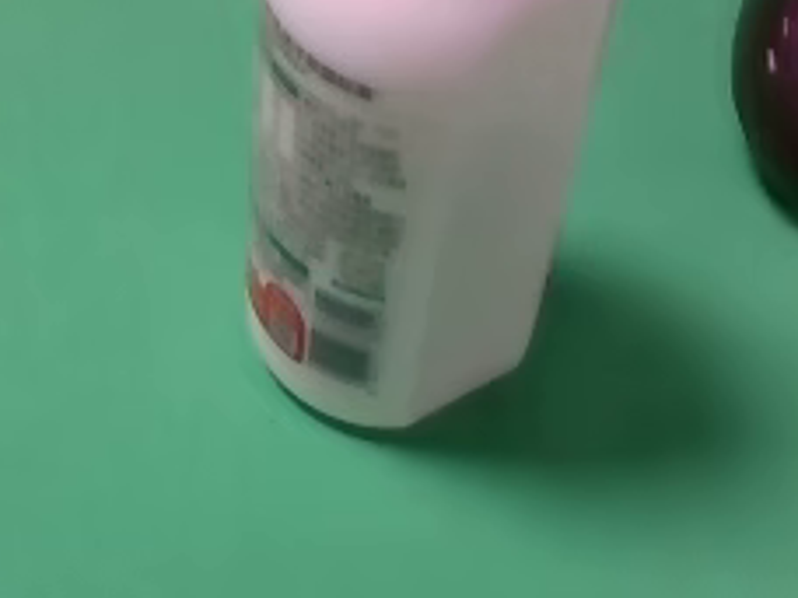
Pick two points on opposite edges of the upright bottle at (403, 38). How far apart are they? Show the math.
Physical span ≈ 5.3 cm
Endpoints: (263, 32), (599, 47)
Span in pixels = √((599 - 263)² + (47 - 32)²) = 336 px
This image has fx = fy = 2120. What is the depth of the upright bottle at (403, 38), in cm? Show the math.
Depth = focal length × physical span / span in pixels = 2120 × 5.3 / 336 = 33.4 cm
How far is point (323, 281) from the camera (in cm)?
37.9
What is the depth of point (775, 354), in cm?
42.4
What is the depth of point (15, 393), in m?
0.420
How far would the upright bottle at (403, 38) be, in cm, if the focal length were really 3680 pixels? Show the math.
Depth = focal length × physical span / span in pixels = 3680 × 5.3 / 336 = 58.0 cm
